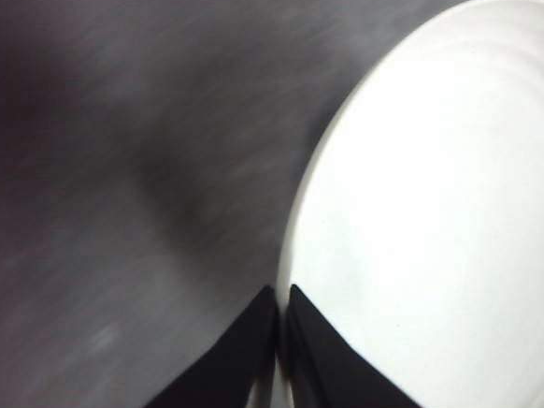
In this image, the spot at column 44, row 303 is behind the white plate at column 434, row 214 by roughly seven centimetres.
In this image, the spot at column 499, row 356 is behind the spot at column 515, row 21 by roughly five centimetres.
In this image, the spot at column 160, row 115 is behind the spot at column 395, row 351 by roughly twelve centimetres.
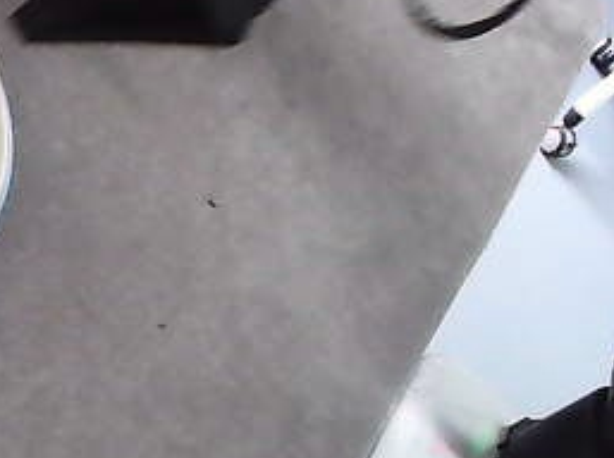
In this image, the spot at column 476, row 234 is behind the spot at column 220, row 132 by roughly nine centimetres.
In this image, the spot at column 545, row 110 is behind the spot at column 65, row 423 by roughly thirty-seven centimetres.
